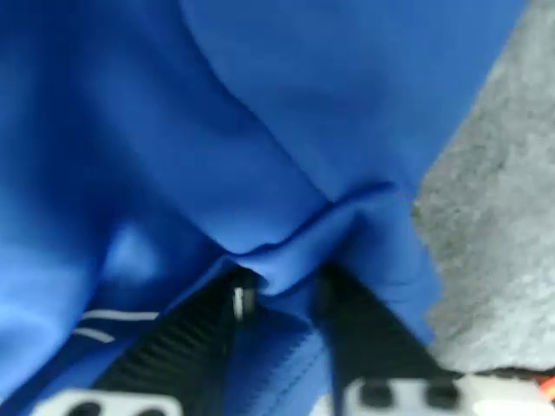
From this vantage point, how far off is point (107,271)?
12 cm.
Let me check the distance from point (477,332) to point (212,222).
14 cm.
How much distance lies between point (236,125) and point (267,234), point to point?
3 cm.
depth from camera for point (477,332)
17 cm.
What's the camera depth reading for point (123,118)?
10 cm.
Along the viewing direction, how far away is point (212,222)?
11 cm.
